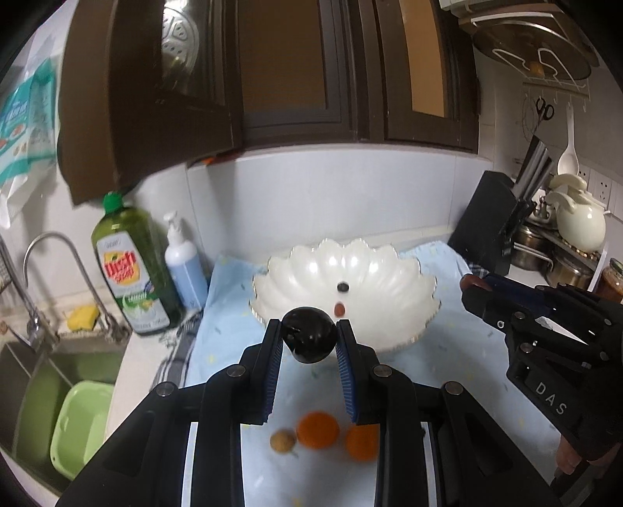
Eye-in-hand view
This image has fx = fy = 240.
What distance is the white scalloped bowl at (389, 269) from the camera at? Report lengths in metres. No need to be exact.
Approx. 0.42 m
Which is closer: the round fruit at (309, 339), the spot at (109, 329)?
The round fruit at (309, 339)
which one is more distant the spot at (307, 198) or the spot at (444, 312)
The spot at (307, 198)
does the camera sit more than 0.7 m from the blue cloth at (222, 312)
No
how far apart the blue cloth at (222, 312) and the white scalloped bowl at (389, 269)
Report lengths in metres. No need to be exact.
Approx. 0.31 m
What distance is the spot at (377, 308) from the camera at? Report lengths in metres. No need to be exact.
Approx. 0.38 m
